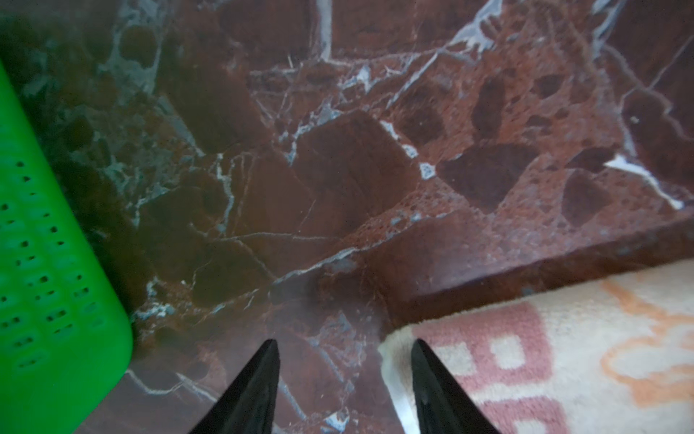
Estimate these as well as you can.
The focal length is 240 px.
Can you measure the spot at (x=521, y=140) to the spot at (x=315, y=234) (cm)? Format: JSON
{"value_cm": 8.4}
how far between the spot at (x=71, y=117) and the spot at (x=602, y=161)
Measure in cm. Format: JSON
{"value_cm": 22.6}
What's the distance to the spot at (x=159, y=269) from the camera position (cm)? Format: JSON
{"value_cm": 12.6}
